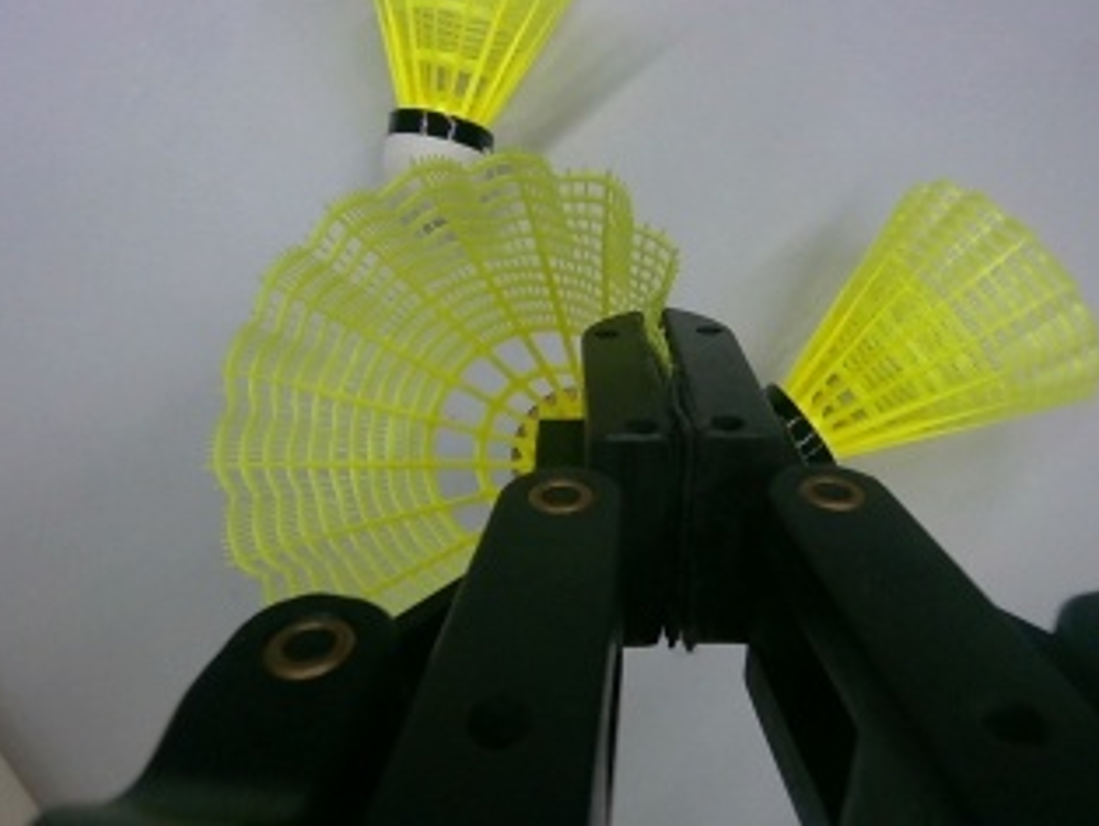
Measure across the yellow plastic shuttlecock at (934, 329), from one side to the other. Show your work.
Actual span ~ 5.4 cm
Edge pixels: (903, 205), (959, 429)
Span in the image = sqrt((959 - 903)**2 + (429 - 205)**2) = 231 px
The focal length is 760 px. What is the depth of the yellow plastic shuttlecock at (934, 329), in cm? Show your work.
Distance = focal length * actual span / span in the image = 760 * 5.4 / 231 = 17.8 cm
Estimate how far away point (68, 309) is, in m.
0.190
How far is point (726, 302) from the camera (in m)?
0.211
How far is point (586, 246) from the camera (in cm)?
16.5
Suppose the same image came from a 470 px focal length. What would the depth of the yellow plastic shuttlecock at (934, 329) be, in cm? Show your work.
Distance = focal length * actual span / span in the image = 470 * 5.4 / 231 = 11.0 cm
